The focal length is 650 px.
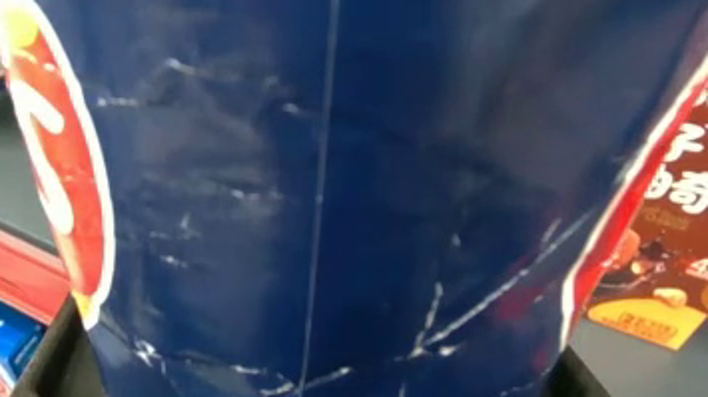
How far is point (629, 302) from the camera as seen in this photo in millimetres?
345

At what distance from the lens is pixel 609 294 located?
34.4 centimetres

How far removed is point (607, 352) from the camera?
0.352 meters

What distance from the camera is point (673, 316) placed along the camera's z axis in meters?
0.343

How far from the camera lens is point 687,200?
0.291 meters

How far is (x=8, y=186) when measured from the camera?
1.283ft

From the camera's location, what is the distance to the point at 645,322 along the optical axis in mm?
352

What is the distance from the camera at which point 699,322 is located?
340 mm
